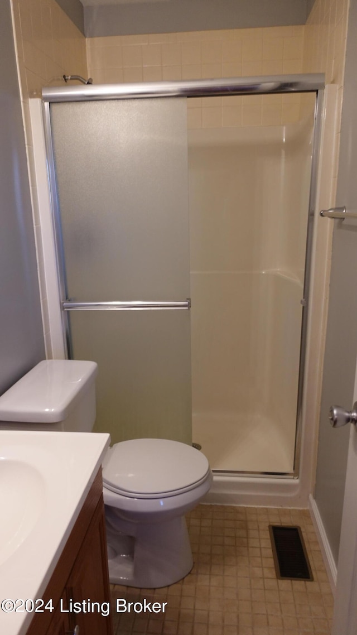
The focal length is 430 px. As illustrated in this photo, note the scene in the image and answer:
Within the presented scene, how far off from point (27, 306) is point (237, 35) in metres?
1.76

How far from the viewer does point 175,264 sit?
1.79 m

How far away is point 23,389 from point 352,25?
1.59m

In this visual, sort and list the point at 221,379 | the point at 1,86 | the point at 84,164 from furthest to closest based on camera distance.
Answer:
the point at 221,379 → the point at 84,164 → the point at 1,86

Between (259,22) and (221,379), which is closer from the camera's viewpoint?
(259,22)

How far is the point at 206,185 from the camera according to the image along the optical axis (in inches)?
97.9

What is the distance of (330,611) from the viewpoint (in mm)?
1494

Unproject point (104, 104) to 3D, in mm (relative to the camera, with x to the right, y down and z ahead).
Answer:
(-287, -828, 1673)

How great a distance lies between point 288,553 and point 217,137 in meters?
2.07

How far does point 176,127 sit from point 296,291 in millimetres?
992

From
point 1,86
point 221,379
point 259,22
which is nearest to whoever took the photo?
point 1,86

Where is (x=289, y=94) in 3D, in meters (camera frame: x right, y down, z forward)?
(0.59, -1.18, 2.28)

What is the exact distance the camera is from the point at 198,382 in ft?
8.84

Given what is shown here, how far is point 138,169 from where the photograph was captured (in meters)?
1.71

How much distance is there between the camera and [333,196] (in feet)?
5.40

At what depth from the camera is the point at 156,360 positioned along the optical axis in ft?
6.25

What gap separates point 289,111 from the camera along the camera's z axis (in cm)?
230

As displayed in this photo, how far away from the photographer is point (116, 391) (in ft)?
6.36

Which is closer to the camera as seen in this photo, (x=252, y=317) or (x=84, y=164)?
(x=84, y=164)

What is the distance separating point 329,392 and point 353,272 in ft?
1.70

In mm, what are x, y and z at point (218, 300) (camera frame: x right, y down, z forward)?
(240, -103, 2592)

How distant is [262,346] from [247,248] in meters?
0.59

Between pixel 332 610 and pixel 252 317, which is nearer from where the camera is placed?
pixel 332 610
